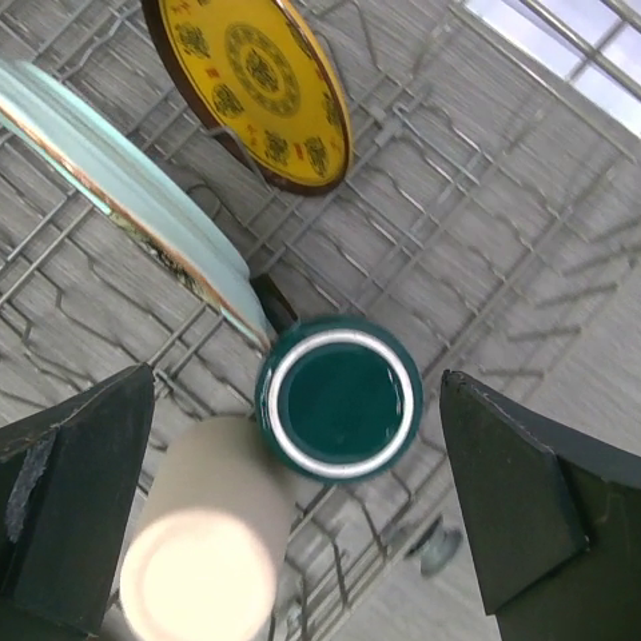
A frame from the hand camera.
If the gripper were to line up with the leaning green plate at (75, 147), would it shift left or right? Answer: left
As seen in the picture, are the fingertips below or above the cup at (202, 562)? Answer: Above
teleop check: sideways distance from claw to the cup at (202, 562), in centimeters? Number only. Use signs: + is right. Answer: -3.6
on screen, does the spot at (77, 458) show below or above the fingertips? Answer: Below
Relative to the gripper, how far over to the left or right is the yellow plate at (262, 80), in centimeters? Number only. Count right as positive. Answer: -2.1
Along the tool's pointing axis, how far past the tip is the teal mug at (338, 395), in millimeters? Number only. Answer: 52
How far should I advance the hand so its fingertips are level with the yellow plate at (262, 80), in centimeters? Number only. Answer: 20.5
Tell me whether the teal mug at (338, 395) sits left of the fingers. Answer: No
